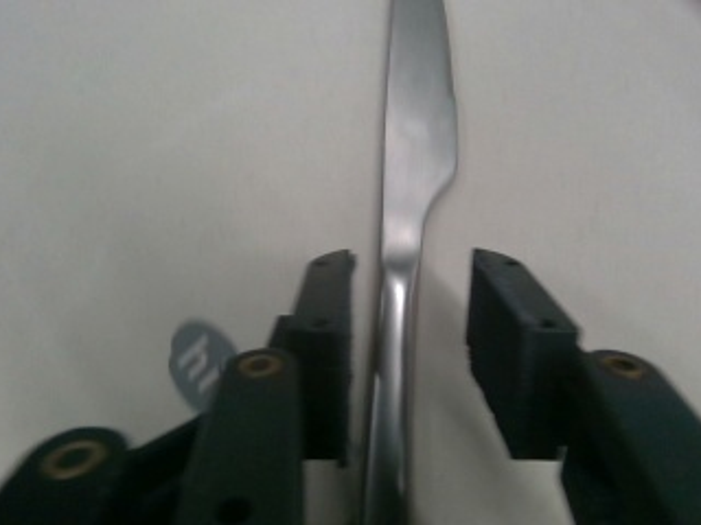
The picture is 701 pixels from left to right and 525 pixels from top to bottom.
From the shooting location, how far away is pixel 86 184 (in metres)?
0.140

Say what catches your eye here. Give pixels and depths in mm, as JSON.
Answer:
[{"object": "slim silver metal knife", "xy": [412, 165], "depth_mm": 132}, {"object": "beige tray", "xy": [101, 173], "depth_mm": 140}]

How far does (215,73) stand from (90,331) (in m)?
0.083

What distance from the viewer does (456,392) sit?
0.385 feet

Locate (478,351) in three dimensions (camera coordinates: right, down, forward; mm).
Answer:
(25, 17, 90)

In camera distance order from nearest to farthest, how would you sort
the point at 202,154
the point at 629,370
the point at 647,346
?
the point at 629,370 → the point at 647,346 → the point at 202,154

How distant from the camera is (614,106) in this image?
0.428ft

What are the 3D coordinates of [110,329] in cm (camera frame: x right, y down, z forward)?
(-6.4, 1.8, 12.9)

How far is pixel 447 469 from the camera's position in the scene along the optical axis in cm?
11.3

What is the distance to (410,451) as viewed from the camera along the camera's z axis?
11.5cm

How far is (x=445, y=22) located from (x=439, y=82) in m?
0.020

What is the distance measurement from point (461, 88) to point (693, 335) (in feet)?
0.294

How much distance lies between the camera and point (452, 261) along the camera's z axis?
4.91 inches

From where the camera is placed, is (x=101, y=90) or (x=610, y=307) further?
(x=101, y=90)

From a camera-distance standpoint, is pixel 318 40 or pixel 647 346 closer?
pixel 647 346

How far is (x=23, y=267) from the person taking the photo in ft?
0.448

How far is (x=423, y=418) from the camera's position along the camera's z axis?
0.116 metres

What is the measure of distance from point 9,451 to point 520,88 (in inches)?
6.64
